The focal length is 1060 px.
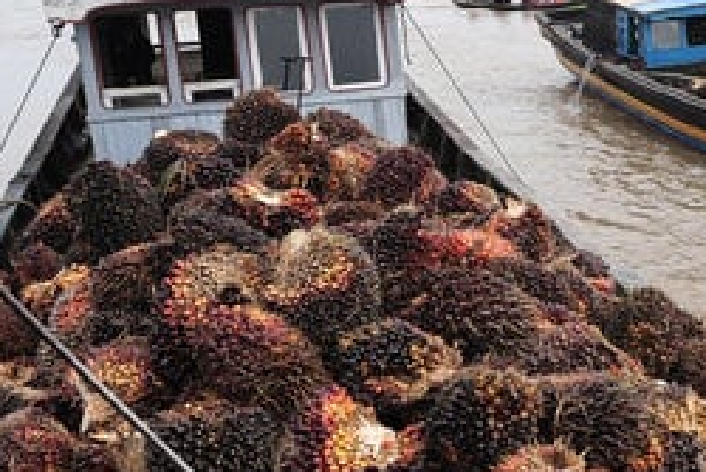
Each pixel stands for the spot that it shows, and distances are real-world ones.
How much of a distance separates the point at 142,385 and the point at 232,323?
42 centimetres

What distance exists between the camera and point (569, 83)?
2219 cm

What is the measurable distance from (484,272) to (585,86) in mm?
16186

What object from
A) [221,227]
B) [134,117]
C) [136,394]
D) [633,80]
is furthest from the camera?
[633,80]

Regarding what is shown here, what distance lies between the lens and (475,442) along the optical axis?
3137mm

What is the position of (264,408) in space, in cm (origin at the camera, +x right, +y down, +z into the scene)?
(-28, 56, 354)

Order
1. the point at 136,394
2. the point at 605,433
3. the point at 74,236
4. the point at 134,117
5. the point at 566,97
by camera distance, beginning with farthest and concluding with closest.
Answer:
the point at 566,97 > the point at 134,117 > the point at 74,236 > the point at 136,394 > the point at 605,433

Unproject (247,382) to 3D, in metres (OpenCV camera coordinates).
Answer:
(-0.34, 0.48, 3.56)

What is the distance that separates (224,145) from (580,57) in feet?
45.5

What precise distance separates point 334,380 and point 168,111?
206 inches

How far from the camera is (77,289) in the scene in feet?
15.8

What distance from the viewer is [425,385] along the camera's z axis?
11.5ft

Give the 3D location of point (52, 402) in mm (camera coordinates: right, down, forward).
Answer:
(-1056, 603, 4020)

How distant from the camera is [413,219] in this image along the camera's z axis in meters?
4.49

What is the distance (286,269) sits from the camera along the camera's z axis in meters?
3.97

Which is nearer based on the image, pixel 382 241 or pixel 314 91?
pixel 382 241

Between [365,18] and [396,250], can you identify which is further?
[365,18]

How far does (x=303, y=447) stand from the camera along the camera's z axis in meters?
3.24

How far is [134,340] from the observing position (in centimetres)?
412

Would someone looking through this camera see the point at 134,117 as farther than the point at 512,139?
No

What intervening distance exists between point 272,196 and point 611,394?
2218 millimetres

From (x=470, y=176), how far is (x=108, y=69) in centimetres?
299

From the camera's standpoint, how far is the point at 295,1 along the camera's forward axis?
27.6 feet
